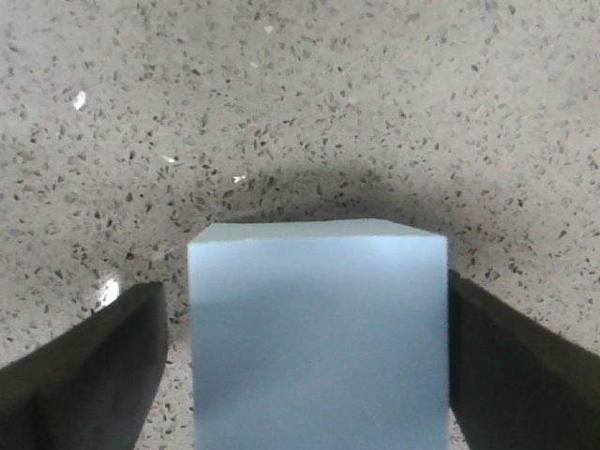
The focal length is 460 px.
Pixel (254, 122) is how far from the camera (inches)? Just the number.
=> 6.3
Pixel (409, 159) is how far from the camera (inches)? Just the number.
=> 6.6
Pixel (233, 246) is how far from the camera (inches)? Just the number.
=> 4.0
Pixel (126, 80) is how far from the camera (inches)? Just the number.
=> 6.2
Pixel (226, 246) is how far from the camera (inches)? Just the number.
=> 4.0
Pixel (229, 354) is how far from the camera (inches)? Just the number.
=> 4.1
